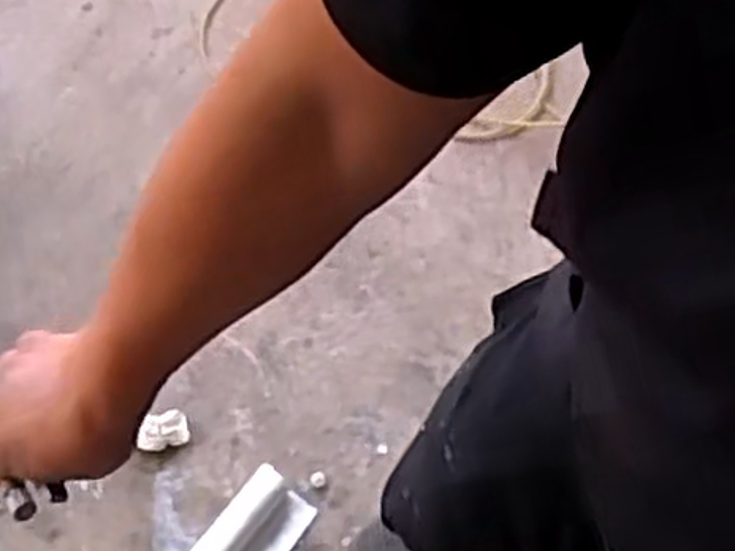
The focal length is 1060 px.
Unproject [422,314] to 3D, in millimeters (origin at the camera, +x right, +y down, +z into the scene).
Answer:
(75, 56, 1545)

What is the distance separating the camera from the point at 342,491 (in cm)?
146.7

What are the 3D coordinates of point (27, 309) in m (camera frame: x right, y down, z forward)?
(-0.489, 0.048, 1.500)

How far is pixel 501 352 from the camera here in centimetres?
75.3

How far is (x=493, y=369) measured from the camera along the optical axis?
76.3 centimetres

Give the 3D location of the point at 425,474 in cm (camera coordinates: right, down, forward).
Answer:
(4.5, 16.2, 87.5)

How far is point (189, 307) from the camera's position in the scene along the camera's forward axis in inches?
20.81

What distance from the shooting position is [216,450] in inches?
57.38

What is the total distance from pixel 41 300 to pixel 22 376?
0.882 meters

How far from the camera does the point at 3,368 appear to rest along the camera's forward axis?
66.2 cm

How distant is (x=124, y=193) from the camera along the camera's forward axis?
4.983 feet

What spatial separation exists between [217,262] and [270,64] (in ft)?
0.374

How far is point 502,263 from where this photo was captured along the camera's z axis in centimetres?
167.0

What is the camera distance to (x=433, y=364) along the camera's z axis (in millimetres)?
1604
